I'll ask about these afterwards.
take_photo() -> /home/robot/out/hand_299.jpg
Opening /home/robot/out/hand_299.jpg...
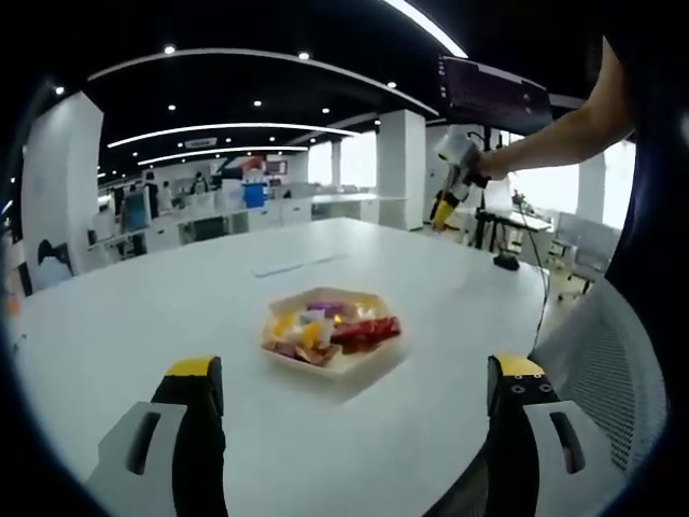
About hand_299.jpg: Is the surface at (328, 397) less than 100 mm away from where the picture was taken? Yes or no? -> no
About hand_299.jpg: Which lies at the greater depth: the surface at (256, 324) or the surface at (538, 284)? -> the surface at (538, 284)
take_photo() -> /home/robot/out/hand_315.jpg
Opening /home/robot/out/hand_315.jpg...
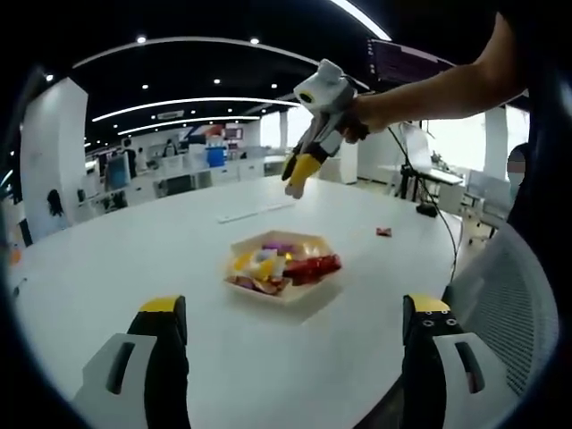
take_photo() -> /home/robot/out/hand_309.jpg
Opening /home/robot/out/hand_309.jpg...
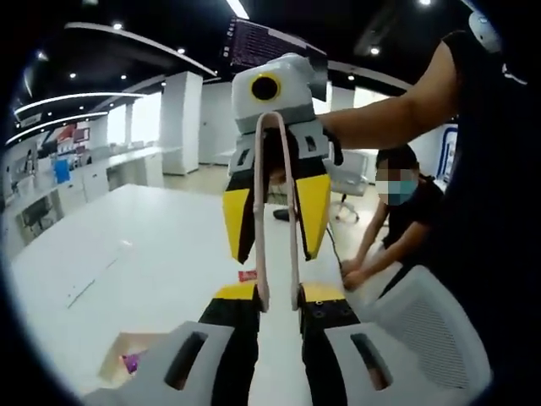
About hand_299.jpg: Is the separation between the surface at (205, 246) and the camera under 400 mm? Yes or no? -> no
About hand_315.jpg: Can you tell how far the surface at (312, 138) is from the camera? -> 277 mm
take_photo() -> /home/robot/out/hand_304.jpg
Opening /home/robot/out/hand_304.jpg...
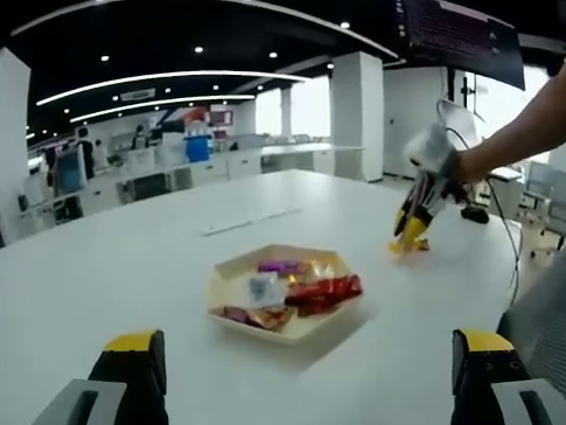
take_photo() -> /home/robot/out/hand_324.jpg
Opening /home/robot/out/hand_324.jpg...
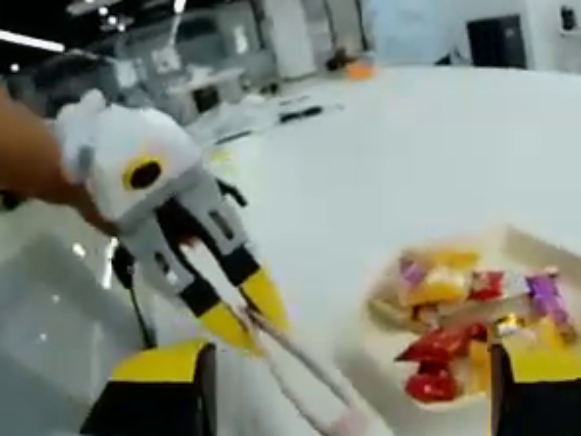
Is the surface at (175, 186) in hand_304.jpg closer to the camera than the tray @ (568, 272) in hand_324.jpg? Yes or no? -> no
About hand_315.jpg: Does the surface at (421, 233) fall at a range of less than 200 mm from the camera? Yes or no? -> no
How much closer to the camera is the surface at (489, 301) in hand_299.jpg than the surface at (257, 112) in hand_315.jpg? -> 5004 mm
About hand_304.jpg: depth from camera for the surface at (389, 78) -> 4465 mm
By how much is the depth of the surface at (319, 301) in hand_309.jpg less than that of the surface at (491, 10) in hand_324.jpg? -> 2463 mm
